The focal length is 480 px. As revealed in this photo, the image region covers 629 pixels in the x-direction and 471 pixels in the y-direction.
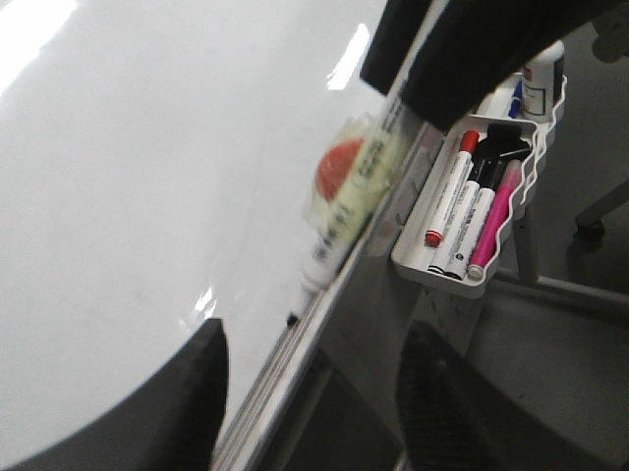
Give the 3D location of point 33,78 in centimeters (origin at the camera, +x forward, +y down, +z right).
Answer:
(25.6, -7.2, -14.7)

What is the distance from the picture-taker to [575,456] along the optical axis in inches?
2.60

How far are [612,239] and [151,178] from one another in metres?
1.171

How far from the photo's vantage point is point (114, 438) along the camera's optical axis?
0.218ft

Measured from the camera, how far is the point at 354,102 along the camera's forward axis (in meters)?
0.327

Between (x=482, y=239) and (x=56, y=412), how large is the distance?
350 mm

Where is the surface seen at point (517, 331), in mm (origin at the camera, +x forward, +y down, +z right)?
(1106, 261, 459)

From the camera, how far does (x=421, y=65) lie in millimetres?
137

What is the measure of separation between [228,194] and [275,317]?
0.074 metres

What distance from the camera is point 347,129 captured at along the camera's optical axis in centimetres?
16.9

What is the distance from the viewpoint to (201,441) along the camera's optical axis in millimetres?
111

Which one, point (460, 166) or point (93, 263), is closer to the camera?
point (93, 263)

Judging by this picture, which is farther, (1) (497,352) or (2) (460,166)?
(1) (497,352)

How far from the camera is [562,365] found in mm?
1031

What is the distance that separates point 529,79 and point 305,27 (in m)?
0.320

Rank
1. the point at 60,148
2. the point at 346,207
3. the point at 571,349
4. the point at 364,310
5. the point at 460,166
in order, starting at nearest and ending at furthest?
1. the point at 346,207
2. the point at 60,148
3. the point at 364,310
4. the point at 460,166
5. the point at 571,349

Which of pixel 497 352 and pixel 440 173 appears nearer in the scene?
pixel 440 173

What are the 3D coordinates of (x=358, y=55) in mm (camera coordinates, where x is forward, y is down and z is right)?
(339, -112, 30)

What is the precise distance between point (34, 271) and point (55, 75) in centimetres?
10.5

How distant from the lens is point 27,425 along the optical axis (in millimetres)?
215

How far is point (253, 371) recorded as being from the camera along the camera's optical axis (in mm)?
257

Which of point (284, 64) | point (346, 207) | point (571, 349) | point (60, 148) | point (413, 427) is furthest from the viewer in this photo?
point (571, 349)

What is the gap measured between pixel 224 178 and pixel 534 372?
98.9cm
